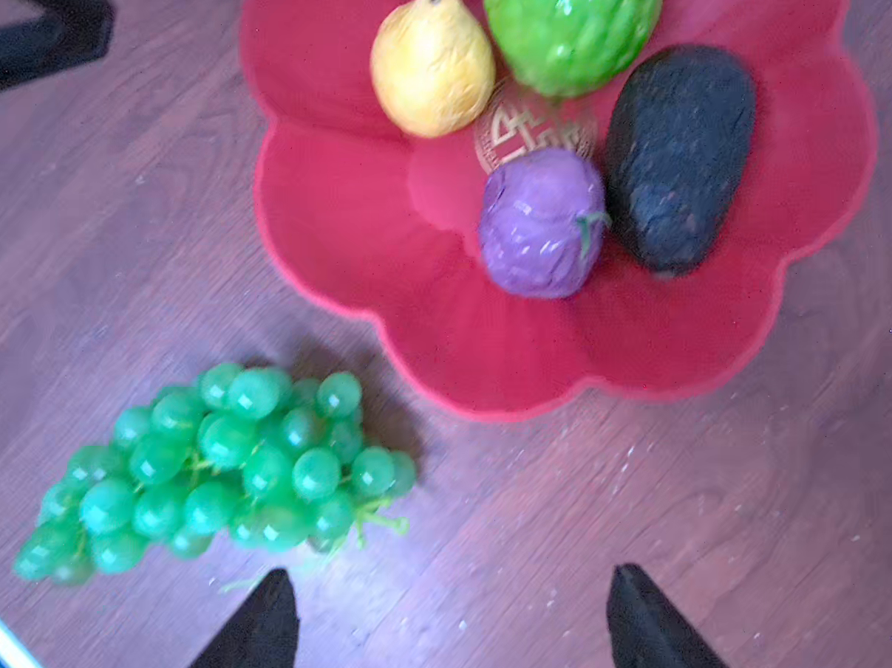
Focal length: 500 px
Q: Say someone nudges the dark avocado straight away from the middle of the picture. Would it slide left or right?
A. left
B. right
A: B
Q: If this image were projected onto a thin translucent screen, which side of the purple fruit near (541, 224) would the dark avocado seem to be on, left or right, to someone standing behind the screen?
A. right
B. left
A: B
